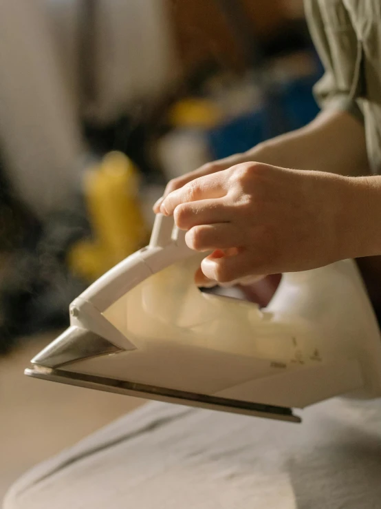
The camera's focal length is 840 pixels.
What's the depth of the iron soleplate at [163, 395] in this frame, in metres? 0.632 metres
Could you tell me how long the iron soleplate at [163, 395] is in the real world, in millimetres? 210 millimetres
